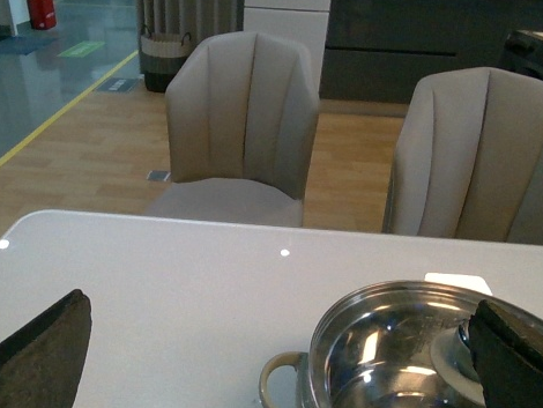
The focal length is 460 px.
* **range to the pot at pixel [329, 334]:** 39.4 cm.
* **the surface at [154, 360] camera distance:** 52.5 cm.
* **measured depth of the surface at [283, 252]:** 74.3 cm.
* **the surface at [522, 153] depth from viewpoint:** 116.2 cm.
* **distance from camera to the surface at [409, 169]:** 113.7 cm.
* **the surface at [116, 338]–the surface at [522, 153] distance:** 104.6 cm.
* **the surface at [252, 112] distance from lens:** 149.1 cm.
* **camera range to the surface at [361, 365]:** 41.8 cm.
